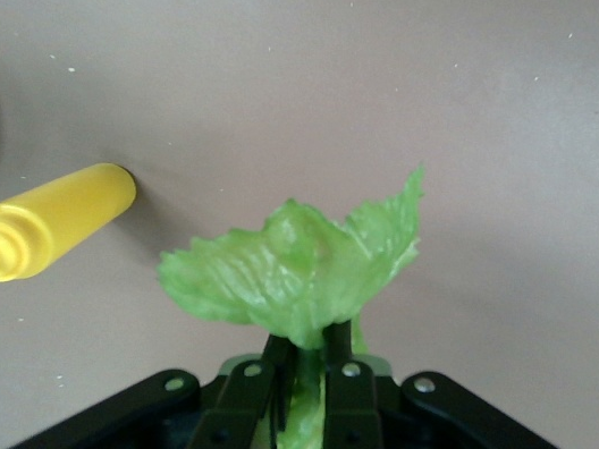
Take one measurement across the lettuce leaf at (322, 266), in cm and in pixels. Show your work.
True size ~ 8.5 cm
Edges: (197, 317), (418, 228)
Apparent size = sqrt((418 - 197)**2 + (317 - 228)**2) = 238 px
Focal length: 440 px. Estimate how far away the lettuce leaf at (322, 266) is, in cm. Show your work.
Depth = focal length * true size / apparent size = 440 * 8.5 / 238 = 15.7 cm
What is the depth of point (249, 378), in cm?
11.4
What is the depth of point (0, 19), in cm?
36.3
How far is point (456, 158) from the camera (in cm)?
39.7
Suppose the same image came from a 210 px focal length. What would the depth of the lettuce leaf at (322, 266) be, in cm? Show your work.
Depth = focal length * true size / apparent size = 210 * 8.5 / 238 = 7.5 cm
